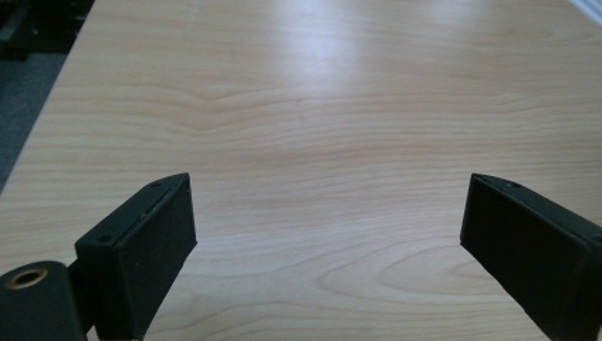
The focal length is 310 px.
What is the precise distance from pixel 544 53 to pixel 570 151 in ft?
0.408

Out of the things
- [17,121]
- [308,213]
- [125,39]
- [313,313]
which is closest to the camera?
[313,313]

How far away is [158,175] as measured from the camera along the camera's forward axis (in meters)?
0.158

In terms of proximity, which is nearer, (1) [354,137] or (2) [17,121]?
(1) [354,137]

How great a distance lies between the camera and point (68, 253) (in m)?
0.132

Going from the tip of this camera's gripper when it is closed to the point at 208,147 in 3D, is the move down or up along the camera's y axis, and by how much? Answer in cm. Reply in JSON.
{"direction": "up", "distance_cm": 2.1}

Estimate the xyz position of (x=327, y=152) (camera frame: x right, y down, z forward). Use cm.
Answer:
(1.5, -1.1, 18.2)

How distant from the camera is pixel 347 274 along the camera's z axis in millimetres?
143

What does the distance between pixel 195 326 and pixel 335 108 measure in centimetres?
14.6

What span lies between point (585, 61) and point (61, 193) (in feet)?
1.368

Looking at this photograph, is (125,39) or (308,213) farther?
(125,39)

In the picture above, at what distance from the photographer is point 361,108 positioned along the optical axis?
207mm

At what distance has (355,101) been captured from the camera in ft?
0.691

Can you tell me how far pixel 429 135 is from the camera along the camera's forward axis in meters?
0.202

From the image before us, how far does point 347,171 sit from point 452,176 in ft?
0.214

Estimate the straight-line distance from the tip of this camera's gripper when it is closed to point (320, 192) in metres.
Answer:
0.053

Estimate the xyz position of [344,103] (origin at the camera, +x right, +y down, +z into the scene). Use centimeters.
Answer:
(2.9, -4.6, 20.8)

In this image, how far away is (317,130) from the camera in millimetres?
191

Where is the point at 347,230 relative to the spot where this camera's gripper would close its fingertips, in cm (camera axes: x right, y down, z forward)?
(1.4, 2.3, 4.2)

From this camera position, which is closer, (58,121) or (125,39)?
(58,121)

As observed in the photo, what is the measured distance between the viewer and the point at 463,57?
0.854ft

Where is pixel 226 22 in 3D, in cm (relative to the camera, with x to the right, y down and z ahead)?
(-5.9, -11.8, 24.3)

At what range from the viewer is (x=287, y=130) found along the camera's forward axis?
18.7cm

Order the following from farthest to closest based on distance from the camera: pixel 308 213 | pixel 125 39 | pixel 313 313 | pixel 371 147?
pixel 125 39 > pixel 371 147 > pixel 308 213 > pixel 313 313

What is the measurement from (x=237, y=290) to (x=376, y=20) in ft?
0.830

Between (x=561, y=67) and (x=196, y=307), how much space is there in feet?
1.133

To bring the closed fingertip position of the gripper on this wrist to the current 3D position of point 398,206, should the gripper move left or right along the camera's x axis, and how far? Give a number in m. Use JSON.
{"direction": "right", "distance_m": 0.043}
